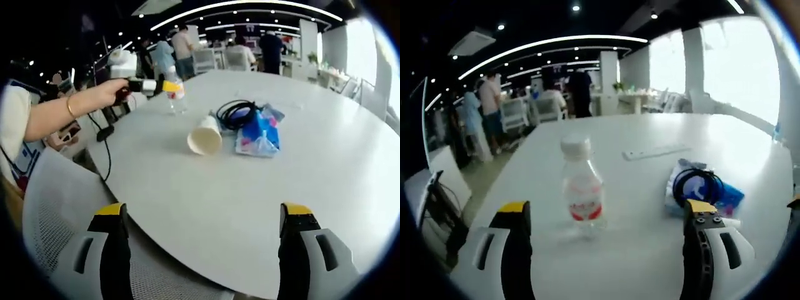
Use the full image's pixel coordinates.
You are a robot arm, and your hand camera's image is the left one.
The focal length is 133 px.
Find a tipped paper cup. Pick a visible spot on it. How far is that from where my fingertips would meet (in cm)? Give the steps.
Where the fingertips would meet: at (213, 201), depth ≈ 12.8 cm
Tipped paper cup: at (206, 135), depth ≈ 27.4 cm
Ahead = object depth − fingertip depth = 27.4 − 12.8 = 14.6 cm
Right of the fingertips ≈ -0.5 cm
Down from the fingertips ≈ -8.1 cm
Straight-line distance = √(ahead² + right² + down²) = √(14.6² + (-0.5)² + (-8.1)²) = 16.7 cm
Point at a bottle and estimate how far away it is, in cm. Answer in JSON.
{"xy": [176, 95], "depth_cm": 41.1}
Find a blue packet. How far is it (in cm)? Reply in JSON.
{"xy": [256, 138], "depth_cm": 25.8}
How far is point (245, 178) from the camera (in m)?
0.234
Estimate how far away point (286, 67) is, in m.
2.219
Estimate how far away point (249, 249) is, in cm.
13.9
